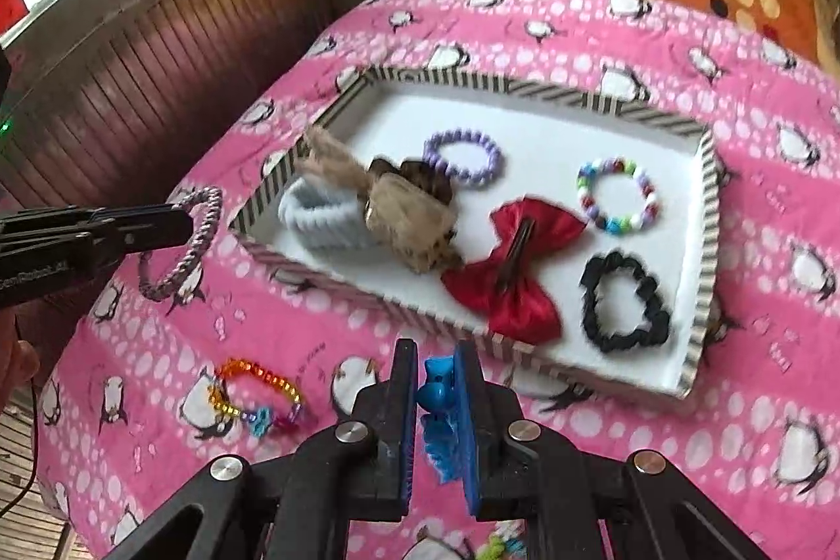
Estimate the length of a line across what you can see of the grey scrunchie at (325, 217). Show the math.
Real span ≈ 4.4 cm
Edges: (326, 185), (326, 248)
Span in the image = 248 - 185 = 63 px
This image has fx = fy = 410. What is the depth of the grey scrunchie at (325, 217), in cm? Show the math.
Depth = focal length · real span / span in the image = 410 · 4.4 / 63 = 28.6 cm
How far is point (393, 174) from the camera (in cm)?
25.1
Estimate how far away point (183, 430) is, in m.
0.239
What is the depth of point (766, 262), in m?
0.225
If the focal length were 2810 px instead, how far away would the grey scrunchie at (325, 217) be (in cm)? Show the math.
Depth = focal length · real span / span in the image = 2810 · 4.4 / 63 = 196.3 cm
